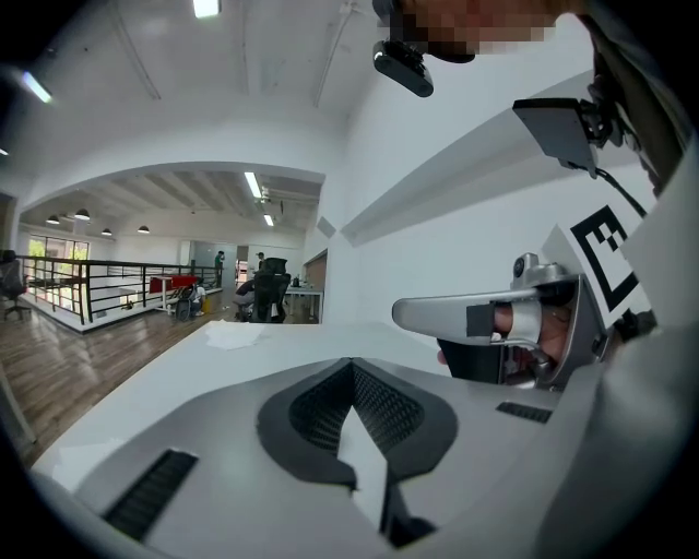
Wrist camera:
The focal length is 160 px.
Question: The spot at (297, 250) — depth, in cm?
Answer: Looks like 508.8 centimeters.

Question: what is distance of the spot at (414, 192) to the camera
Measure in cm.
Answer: Somewhere near 74.7 centimeters.

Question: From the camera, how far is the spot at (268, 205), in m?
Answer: It's roughly 3.860 meters from the lens.

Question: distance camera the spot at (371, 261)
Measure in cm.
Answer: Depth: 125.9 centimeters.

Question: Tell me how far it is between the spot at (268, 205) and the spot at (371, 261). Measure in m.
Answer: Around 3.920 meters, point to point.

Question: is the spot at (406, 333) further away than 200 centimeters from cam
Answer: no

